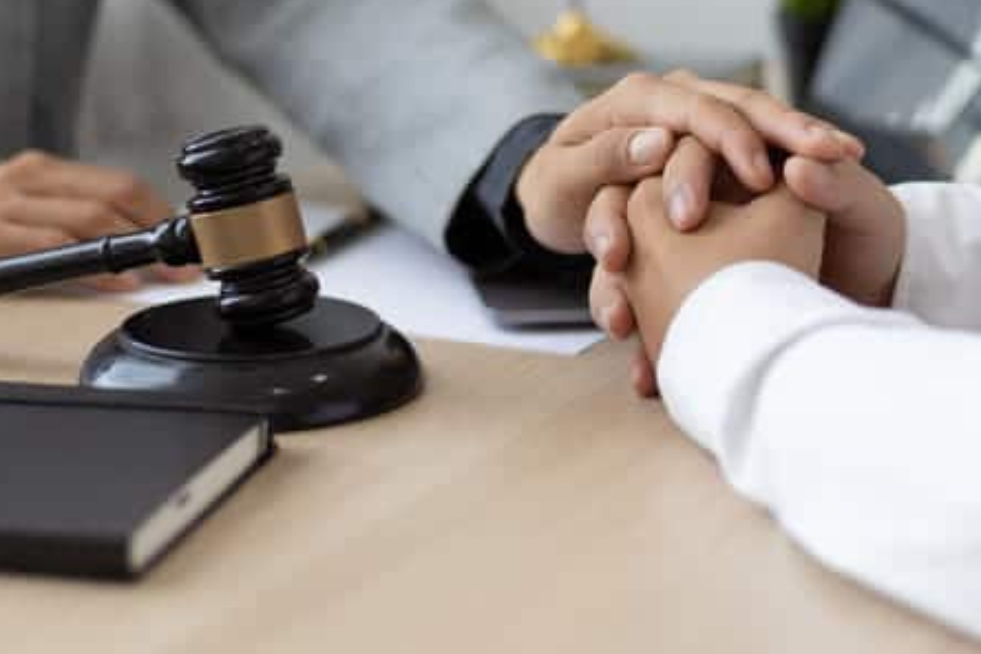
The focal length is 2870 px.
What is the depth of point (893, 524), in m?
0.94
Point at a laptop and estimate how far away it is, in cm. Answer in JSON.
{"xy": [942, 18], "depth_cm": 147.1}
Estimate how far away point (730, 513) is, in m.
1.02
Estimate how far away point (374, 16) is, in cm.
147.0
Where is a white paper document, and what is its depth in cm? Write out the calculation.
Position in the image: (409, 294)
Edge pixels: (118, 294), (599, 334)
Apparent span = √((599 - 118)² + (334 - 294)²) = 483 px
Real span ≈ 21.7 cm
Depth = focal length · real span / apparent span = 2870 · 21.7 / 483 = 128.9 cm
